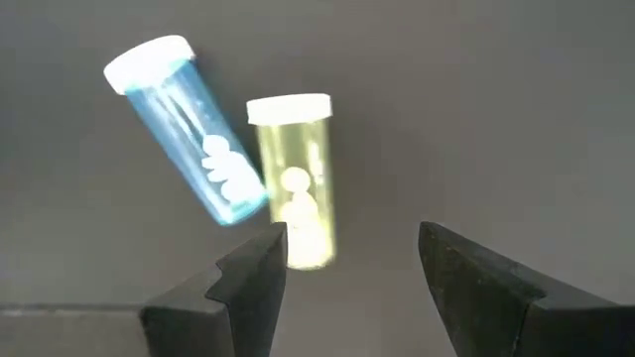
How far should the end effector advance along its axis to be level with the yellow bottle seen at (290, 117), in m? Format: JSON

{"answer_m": 0.015}

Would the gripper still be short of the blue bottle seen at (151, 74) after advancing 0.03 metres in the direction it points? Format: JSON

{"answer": false}

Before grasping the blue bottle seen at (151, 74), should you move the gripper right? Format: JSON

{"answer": false}

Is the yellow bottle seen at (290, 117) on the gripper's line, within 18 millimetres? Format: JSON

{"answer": false}

